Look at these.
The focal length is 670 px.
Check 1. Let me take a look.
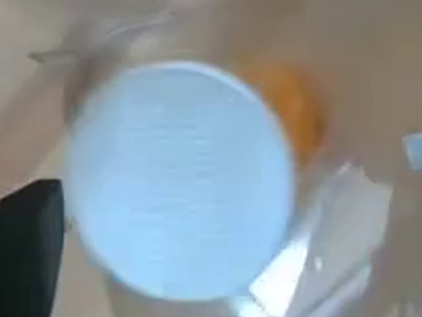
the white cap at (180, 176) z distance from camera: 12.2 cm
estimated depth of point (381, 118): 17.7 cm
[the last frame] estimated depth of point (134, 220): 12.6 cm
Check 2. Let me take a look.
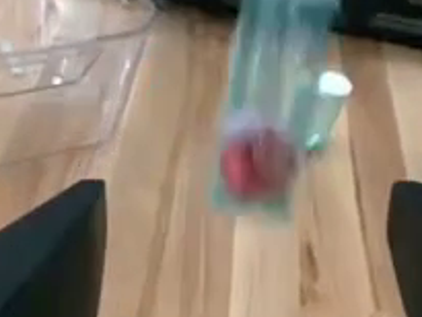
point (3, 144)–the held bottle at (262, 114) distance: 30.0 cm
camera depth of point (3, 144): 43.4 cm
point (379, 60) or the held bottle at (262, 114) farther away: point (379, 60)
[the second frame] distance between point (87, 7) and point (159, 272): 24.8 cm
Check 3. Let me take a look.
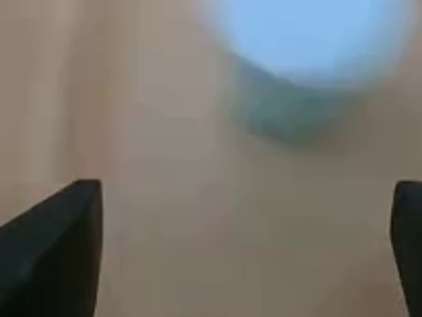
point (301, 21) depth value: 9.3 cm
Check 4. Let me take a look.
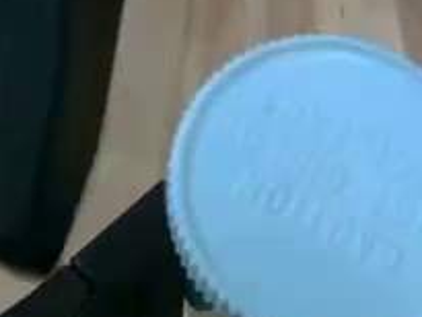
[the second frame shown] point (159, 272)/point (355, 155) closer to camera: point (159, 272)
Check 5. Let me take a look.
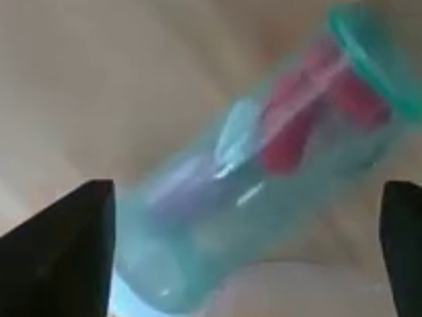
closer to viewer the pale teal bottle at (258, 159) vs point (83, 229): point (83, 229)
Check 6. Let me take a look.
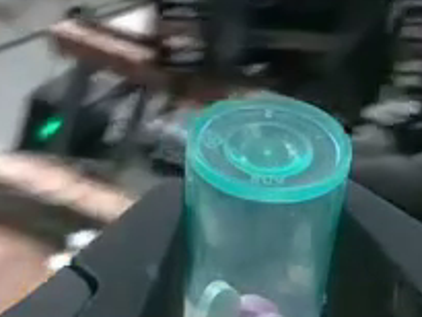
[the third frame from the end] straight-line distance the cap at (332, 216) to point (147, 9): 33.2 cm
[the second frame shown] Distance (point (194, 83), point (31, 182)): 16.6 cm
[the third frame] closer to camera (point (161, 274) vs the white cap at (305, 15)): the white cap at (305, 15)
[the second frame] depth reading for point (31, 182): 44.5 cm
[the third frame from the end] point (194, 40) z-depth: 37.4 cm
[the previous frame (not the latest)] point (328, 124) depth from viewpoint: 10.8 cm
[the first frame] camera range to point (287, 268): 19.3 cm
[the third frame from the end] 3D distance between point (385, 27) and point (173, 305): 36.1 cm
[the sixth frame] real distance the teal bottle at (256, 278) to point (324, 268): 1.0 cm
